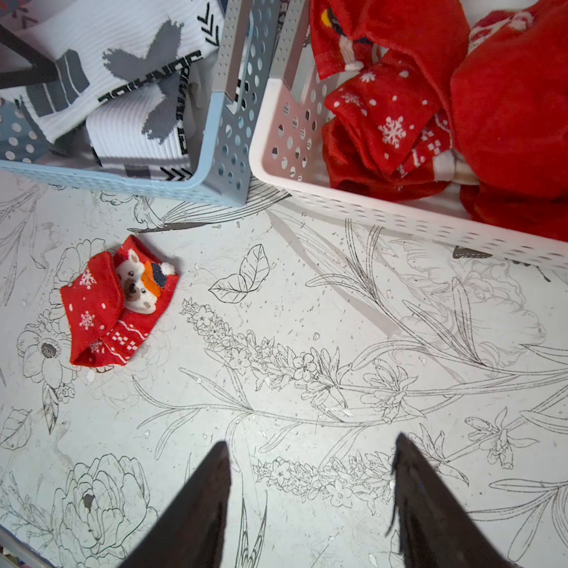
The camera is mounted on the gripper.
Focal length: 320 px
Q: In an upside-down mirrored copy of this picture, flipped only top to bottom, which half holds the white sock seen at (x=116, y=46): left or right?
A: left
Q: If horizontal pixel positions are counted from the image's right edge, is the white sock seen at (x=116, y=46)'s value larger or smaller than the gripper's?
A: larger
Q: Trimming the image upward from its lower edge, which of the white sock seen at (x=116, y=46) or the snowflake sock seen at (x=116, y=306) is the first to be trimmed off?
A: the snowflake sock
